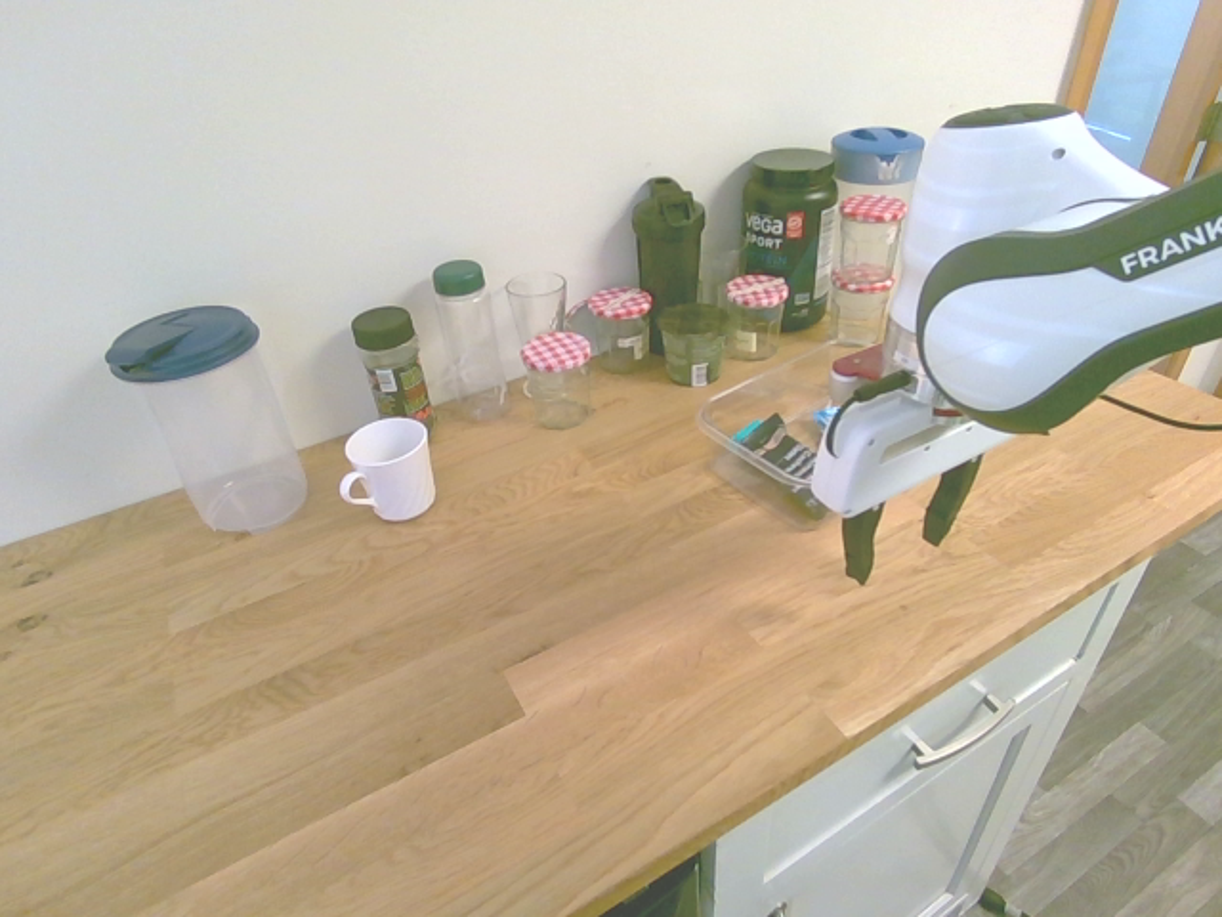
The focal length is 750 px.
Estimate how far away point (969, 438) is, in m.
0.56
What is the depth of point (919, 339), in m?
0.49
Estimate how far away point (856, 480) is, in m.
0.51
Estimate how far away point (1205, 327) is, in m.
0.30
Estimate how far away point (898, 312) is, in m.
0.50
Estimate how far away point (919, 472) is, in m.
0.55
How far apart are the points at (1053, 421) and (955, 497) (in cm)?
26.1
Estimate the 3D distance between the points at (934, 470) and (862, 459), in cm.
9.1
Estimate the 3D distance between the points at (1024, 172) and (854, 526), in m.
0.27
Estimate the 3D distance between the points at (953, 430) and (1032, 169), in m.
0.19
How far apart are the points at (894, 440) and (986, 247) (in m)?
0.18
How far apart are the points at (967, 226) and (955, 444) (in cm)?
17.7
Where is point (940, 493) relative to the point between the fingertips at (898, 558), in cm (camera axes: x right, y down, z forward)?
3.1, -5.5, -1.1
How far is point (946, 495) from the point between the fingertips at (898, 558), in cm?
6.5
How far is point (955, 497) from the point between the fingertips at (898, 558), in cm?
6.9
